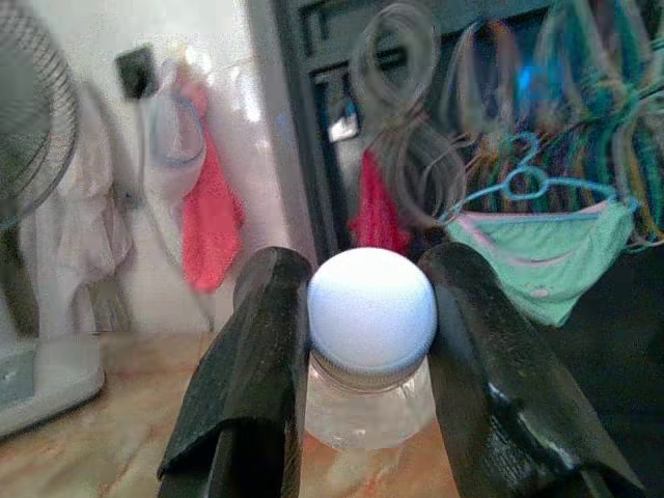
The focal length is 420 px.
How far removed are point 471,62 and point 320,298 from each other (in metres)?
0.599

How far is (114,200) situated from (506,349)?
3.028 ft

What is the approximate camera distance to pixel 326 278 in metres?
0.089

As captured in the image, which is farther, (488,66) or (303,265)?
(488,66)

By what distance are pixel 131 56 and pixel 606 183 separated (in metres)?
0.803

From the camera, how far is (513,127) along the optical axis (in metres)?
0.591

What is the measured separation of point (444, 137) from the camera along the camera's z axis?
629 mm

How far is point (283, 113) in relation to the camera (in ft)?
2.322

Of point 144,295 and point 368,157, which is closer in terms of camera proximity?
point 368,157

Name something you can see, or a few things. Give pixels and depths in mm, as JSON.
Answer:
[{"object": "white cap", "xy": [372, 297], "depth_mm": 86}]

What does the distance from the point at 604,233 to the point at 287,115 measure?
51.2cm

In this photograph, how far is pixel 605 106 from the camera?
1.810 feet

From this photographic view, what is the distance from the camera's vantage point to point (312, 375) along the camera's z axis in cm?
9.4

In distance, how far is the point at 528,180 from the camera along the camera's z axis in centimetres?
59.8

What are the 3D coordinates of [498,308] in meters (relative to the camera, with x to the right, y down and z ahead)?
(0.027, 0.010, 0.070)

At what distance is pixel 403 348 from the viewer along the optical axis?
0.080 m

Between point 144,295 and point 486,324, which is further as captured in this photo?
point 144,295

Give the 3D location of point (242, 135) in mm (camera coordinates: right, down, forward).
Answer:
(-163, -197, 737)
